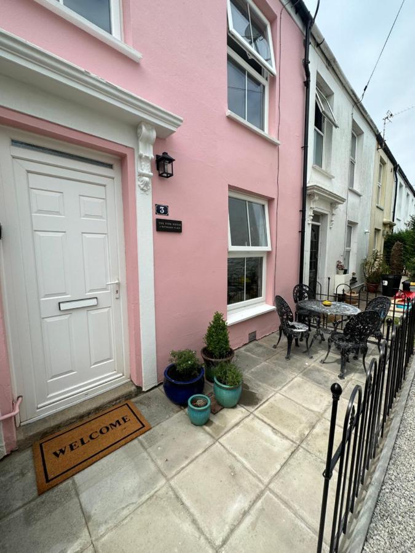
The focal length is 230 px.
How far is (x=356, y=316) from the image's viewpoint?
3104 millimetres

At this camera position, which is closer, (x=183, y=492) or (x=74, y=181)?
(x=183, y=492)

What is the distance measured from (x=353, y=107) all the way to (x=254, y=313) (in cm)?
714

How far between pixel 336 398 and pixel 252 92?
15.9 ft

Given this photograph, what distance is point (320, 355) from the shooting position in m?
3.71

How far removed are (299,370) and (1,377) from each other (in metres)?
3.37

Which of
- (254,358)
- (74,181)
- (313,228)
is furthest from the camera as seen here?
(313,228)

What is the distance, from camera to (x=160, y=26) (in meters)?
2.54

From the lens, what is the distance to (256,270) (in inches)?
173

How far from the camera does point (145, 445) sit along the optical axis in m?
2.05

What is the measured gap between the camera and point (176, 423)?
90.2 inches

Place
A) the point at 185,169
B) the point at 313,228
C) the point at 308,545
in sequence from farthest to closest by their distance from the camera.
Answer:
the point at 313,228
the point at 185,169
the point at 308,545

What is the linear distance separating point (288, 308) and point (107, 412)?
2.88 m

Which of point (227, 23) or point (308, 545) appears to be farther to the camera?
point (227, 23)

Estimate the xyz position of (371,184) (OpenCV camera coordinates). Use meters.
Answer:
(6.17, -3.48, 8.52)

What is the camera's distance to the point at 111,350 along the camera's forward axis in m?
2.71

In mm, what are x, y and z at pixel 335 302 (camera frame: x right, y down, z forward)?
(2406, 489, 4242)

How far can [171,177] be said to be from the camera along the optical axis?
2.76m

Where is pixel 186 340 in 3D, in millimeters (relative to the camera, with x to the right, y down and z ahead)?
(-288, 885, 3121)

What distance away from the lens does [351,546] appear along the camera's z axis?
1.29 meters

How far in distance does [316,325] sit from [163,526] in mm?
3987

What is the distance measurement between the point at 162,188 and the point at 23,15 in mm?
1642

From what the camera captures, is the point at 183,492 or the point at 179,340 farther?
the point at 179,340
